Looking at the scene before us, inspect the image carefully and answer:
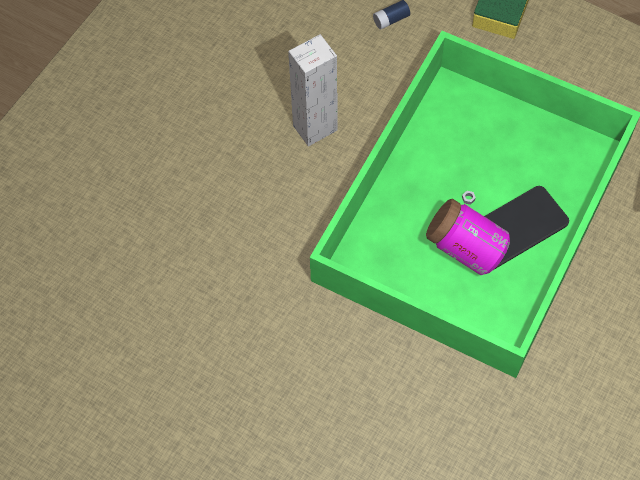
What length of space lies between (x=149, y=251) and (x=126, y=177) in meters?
0.122

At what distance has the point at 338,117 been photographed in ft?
5.820

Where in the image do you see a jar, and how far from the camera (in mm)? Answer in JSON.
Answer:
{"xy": [468, 237], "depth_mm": 1588}

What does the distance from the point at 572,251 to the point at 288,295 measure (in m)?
0.377

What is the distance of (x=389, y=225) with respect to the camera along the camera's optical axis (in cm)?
169.3

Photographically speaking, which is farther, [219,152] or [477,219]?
[219,152]

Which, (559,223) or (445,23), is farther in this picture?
(445,23)

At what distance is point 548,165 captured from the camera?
173.1 cm

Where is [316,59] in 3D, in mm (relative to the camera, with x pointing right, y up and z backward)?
(-5, 233, -1594)

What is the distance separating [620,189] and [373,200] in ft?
1.128

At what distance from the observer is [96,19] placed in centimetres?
185.6

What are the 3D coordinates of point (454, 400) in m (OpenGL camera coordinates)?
(0.173, -0.206, -1.584)

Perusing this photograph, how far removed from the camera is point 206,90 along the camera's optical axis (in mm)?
1797

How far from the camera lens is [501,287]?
1.649 m

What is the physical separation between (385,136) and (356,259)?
0.561ft

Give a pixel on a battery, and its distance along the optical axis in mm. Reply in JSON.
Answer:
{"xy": [391, 14], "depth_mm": 1823}

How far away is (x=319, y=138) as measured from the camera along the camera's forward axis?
5.747 ft

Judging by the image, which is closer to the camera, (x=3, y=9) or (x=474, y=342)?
(x=474, y=342)

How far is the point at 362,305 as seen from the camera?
164.3 cm
